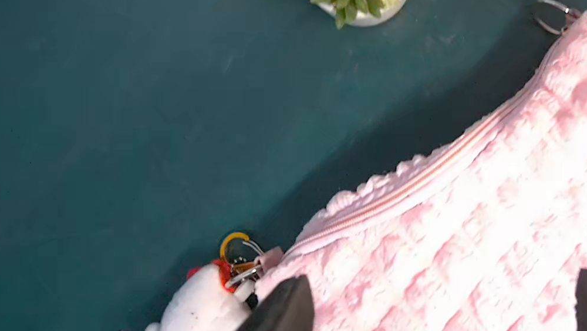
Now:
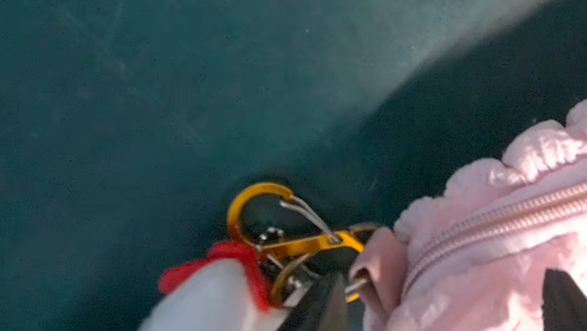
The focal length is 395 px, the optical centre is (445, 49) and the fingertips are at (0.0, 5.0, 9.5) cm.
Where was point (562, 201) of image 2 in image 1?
[338, 223]
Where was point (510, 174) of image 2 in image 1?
[325, 214]
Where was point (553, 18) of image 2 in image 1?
[385, 137]
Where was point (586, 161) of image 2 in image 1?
[355, 203]
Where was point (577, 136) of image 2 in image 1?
[354, 193]
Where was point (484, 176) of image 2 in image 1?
[317, 217]
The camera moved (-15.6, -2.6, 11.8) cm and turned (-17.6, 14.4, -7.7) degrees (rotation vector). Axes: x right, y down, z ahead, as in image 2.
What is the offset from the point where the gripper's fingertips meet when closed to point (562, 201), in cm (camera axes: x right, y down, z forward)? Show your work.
Match in image 1: (338, 223)
Lens distortion: small
Corrected for the turn = (338, 223) rotated by (17.6, -14.4, 7.7) degrees = (219, 80)
Shift in x = 219 - 562 = -343 px
Pixels from centre = 219 - 445 = -226 px
Depth = (focal length * move right - pixels from centre * move ahead) / shift = (395 * (-15.6) - (-226) * 11.8) / (-343) = (-6162 - (-2666.8)) / (-343) = -3495.2 / (-343) = 10.2 cm
Right of the camera: about 3.0 cm
Down from the camera: about 3.6 cm
From the fingertips = (right, down, depth) - fingertips = (3.0, 3.6, 10.2) - (0.0, 5.0, 9.5) = (3.0, -1.4, 0.7) cm
Between the fingers? maybe
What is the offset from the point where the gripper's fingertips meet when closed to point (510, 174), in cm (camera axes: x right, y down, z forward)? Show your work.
Match in image 1: (325, 214)
Lens distortion: small
Corrected for the turn = (325, 214) rotated by (17.6, -14.4, 7.7) degrees = (204, 70)
Shift in x = 204 - 510 = -306 px
Pixels from centre = 204 - 445 = -241 px
Depth = (focal length * move right - pixels from centre * move ahead) / shift = (395 * (-15.6) - (-241) * 11.8) / (-306) = (-6162 - (-2843.8)) / (-306) = -3318.2 / (-306) = 10.8 cm
Right of the camera: about 1.8 cm
Down from the camera: about 3.2 cm
From the fingertips = (right, down, depth) - fingertips = (1.8, 3.2, 10.8) - (0.0, 5.0, 9.5) = (1.8, -1.8, 1.3) cm
Between the fingers? no
